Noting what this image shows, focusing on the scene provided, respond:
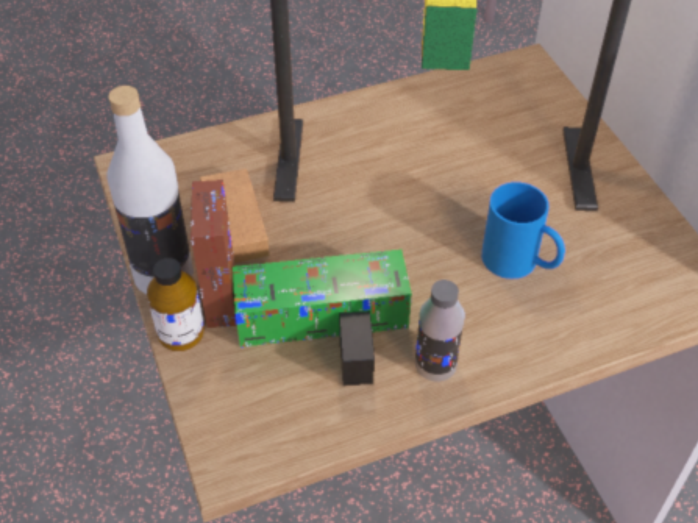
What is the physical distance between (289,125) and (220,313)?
292 millimetres

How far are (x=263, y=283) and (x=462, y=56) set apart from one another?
367mm

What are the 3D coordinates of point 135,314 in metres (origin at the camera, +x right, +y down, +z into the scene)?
(-0.466, 0.115, 2.108)

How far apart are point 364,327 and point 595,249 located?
0.353 m

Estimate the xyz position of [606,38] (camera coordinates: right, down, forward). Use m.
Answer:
(0.318, -0.276, 1.174)

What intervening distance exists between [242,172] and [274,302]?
0.841ft

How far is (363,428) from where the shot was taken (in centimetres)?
110.2

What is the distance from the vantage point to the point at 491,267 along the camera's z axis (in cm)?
123.9

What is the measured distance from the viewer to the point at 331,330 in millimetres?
1169

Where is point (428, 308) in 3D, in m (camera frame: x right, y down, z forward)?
(0.088, 0.051, 1.062)

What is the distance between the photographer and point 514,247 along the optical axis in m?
1.189

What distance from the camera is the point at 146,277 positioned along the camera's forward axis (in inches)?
46.91

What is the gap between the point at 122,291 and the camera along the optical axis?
214.8cm

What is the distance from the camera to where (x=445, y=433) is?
112.3 centimetres

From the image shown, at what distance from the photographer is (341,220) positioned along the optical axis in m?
1.301

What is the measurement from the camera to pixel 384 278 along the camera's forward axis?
3.768 feet
